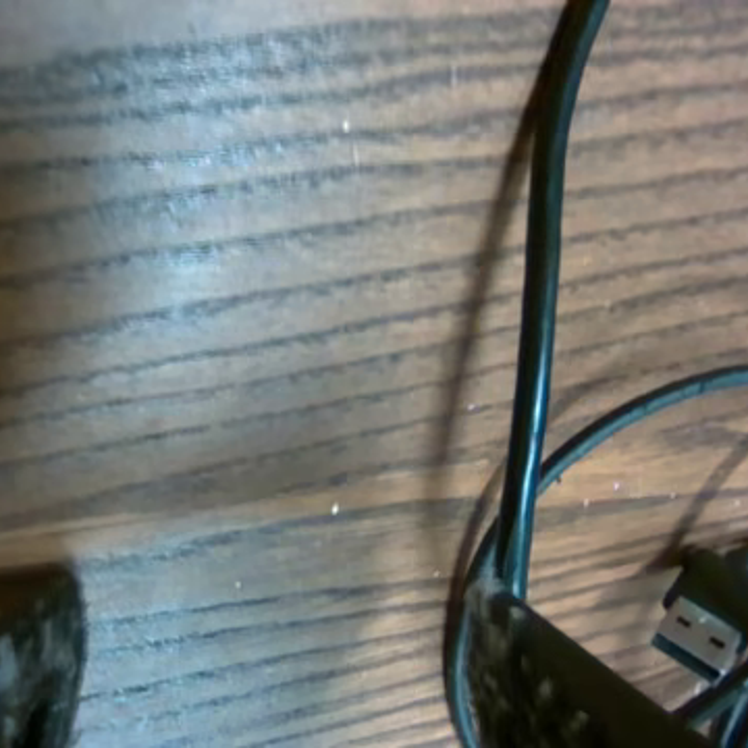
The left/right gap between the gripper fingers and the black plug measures 87 mm right.
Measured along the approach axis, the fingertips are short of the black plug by 30 mm.
